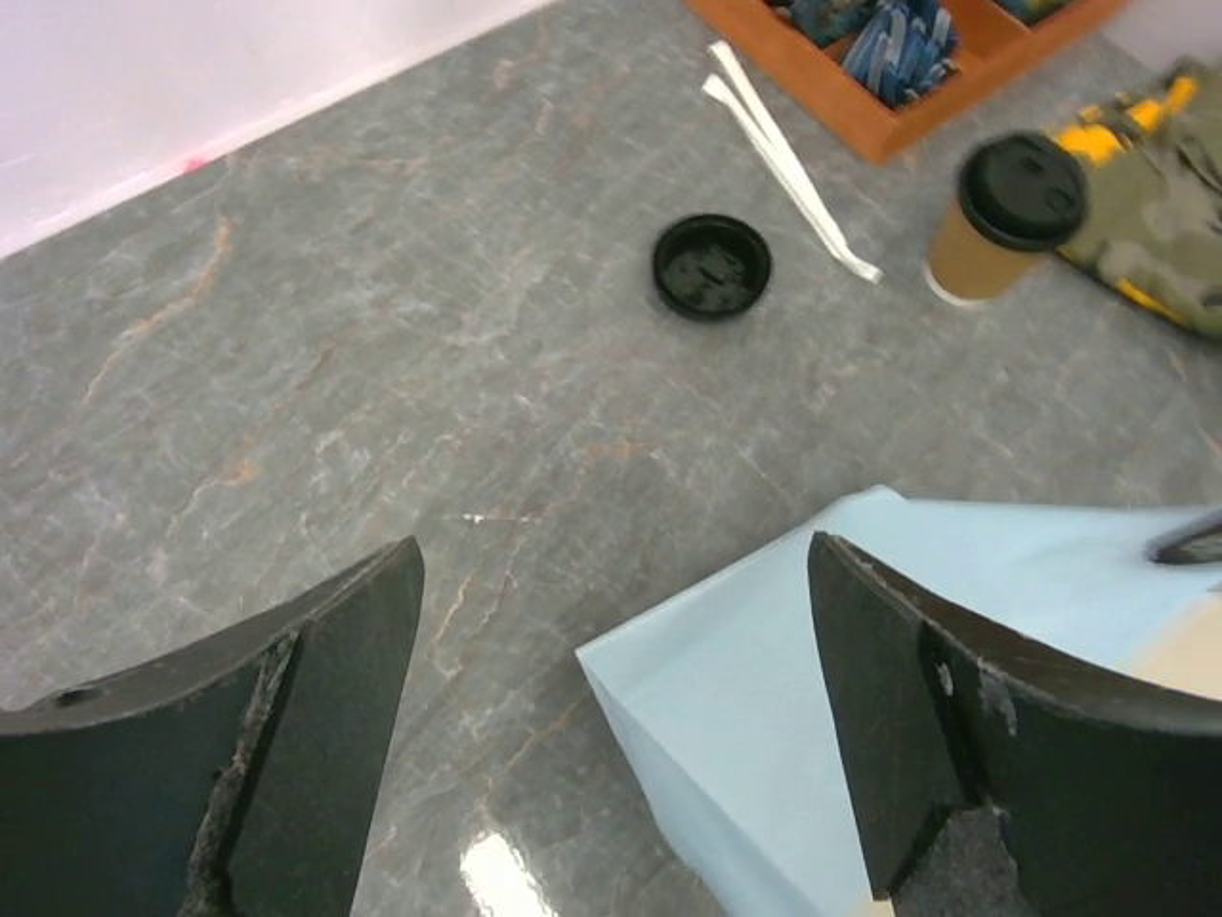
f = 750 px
[request] Find the coffee. Give the pixel, then the depth in meters. (Use 'skip' if it's out of view.)
[reply] <1007, 213>, 0.476 m
[request] Give a pixel on a loose lid, and its distance along the optical axis in meters. (Use 'skip' if it's out of view.)
[reply] <709, 262>, 0.572 m
